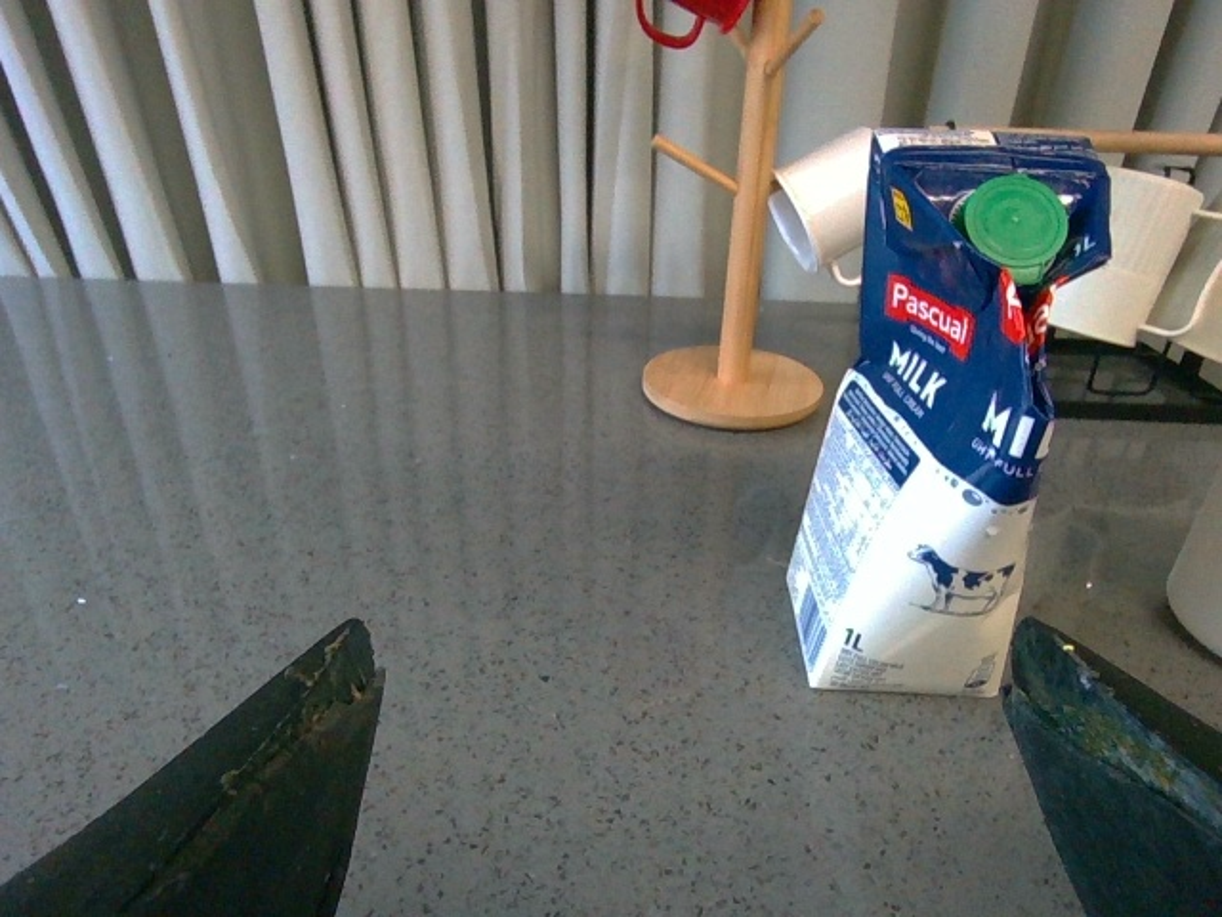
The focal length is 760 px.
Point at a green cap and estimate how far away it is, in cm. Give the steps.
Location: (1016, 220)
Opposite edges: (977, 189), (1055, 253)
Size in pixels = √((1055 - 977)² + (253 - 189)²) = 101 px
True size ≈ 2.9 cm
Distance = focal length · true size / size in pixels = 760 · 2.9 / 101 = 21.8 cm
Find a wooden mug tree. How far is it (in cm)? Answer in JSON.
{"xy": [728, 386], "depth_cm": 52.7}
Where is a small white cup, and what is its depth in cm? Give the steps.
Location: (1110, 300)
Opposite edges: (1115, 342), (1161, 179)
Size in pixels = √((1161 - 1115)² + (342 - 179)²) = 169 px
True size ≈ 9.7 cm
Distance = focal length · true size / size in pixels = 760 · 9.7 / 169 = 43.6 cm
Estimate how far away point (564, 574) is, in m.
0.356
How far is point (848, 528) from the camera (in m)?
0.282
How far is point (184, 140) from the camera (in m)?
0.701
